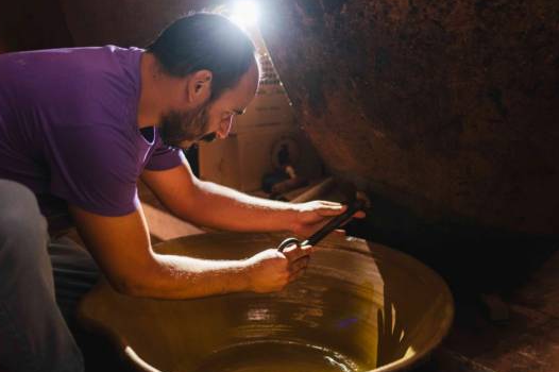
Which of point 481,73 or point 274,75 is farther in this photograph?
point 274,75

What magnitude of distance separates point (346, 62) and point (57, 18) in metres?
2.05

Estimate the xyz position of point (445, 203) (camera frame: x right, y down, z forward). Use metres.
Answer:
(0.45, 0.05, 1.72)

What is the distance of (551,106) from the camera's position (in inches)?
58.8

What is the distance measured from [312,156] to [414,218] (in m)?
1.69

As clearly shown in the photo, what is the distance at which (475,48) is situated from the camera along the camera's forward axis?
4.84 ft

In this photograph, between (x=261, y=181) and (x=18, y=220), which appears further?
(x=261, y=181)

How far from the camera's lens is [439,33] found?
150 cm

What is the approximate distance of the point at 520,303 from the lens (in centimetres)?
193

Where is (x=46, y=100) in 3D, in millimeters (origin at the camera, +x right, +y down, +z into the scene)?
(-509, -187, 1393)

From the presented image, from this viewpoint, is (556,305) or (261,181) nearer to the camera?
(556,305)

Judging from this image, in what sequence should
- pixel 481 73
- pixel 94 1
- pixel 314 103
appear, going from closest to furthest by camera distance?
pixel 481 73 < pixel 314 103 < pixel 94 1

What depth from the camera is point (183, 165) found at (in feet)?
6.29

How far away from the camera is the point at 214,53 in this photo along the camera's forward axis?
149 cm

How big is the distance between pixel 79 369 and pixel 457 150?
1.04 m

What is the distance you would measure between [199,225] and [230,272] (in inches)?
21.3

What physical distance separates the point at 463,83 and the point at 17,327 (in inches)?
44.5

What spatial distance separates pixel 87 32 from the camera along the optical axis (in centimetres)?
304

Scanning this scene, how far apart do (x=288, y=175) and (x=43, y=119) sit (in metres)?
1.92

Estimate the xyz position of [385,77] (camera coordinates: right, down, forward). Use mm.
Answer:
(273, -281, 1620)

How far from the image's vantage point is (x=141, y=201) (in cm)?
292

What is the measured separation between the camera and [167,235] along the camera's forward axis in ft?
8.08

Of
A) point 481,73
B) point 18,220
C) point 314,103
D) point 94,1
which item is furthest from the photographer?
point 94,1
